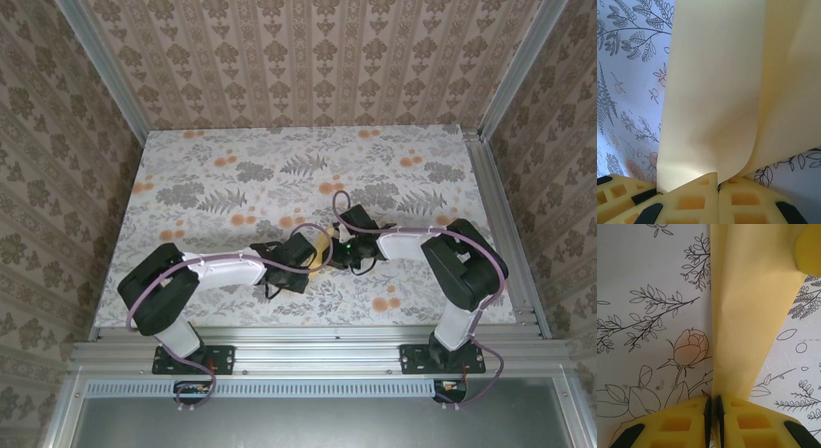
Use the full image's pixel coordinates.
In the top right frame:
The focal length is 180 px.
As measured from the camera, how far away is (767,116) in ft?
0.219

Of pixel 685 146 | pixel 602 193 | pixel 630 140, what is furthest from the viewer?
pixel 630 140

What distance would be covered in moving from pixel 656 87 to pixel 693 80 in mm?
34

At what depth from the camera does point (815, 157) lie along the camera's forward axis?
6.0 centimetres

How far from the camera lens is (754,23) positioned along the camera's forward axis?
0.198 ft

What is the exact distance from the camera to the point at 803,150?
0.201 feet

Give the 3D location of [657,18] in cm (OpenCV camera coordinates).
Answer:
(-2.6, -4.6, 9.1)

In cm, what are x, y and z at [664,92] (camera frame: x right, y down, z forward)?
(-2.5, -1.1, 10.6)

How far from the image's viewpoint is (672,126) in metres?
0.106

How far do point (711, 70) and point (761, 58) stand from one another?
23 mm

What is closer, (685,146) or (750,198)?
(750,198)

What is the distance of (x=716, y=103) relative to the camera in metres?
0.080

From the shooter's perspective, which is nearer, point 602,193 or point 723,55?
point 723,55

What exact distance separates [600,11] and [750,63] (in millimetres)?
120

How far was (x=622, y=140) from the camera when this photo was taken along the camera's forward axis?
0.175m

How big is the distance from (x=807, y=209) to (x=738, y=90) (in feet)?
0.174

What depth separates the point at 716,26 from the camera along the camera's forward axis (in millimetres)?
70
